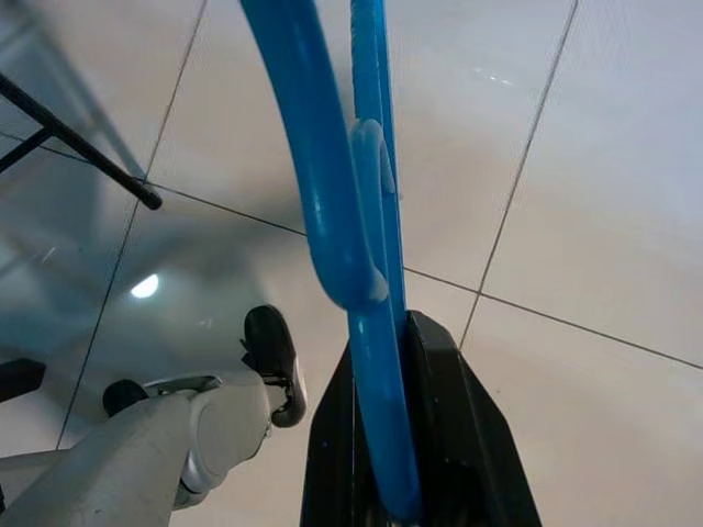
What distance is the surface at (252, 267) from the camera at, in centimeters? roughly 67.8 cm
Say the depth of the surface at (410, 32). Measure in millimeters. roughly 675 mm
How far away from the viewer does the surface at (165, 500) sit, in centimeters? roughly 28.2 cm
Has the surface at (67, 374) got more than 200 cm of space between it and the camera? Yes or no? no
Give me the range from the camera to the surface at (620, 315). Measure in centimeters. roughly 66.7 cm
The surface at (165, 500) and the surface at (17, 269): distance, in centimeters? roughly 59.6 cm
